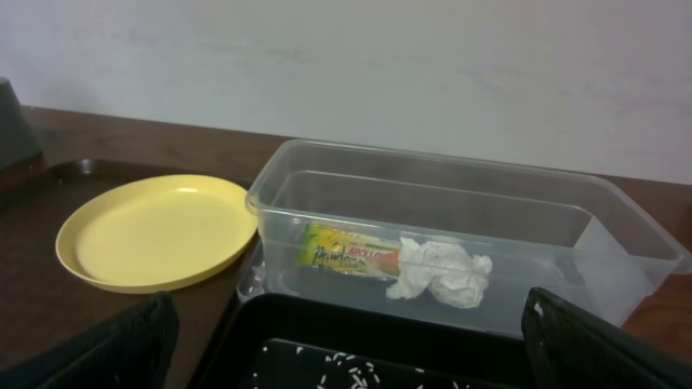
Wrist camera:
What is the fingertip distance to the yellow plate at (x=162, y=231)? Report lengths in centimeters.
33.0 cm.
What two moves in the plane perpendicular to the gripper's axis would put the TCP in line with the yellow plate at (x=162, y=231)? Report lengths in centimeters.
Left: 19.0 cm; down: 11.8 cm.
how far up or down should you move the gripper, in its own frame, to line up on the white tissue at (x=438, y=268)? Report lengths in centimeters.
Down: 8.8 cm.
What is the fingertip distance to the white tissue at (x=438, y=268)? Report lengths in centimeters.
18.1 cm.
